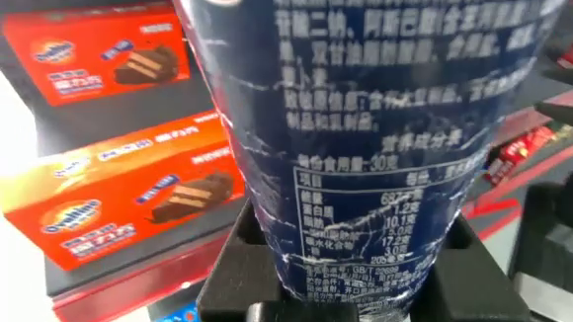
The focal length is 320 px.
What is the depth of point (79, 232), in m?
0.251
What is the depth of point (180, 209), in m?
0.301
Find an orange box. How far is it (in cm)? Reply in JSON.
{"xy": [95, 52], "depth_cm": 37.5}
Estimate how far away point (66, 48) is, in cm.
35.9
